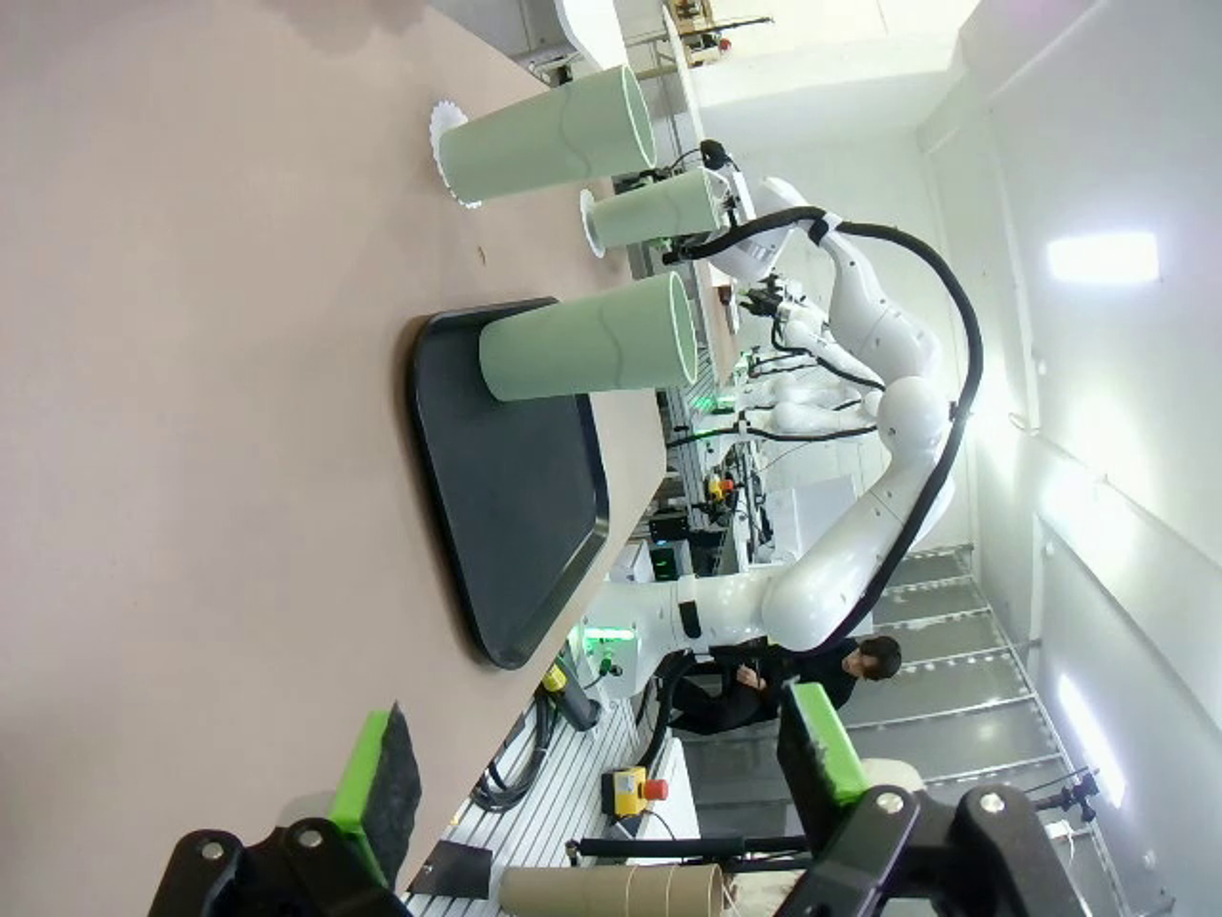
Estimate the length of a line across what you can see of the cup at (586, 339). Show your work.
Actual span ≈ 6.7 cm
Endpoints: (582, 301), (592, 390)
Apparent span = √((592 - 582)² + (390 - 301)²) = 90 px
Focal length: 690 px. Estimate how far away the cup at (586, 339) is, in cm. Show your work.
Depth = focal length × actual span / apparent span = 690 × 6.7 / 90 = 51.4 cm
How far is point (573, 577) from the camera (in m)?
0.643
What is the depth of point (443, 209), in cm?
50.3
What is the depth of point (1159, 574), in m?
2.274
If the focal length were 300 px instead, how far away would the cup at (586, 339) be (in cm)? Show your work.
Depth = focal length × actual span / apparent span = 300 × 6.7 / 90 = 22.3 cm
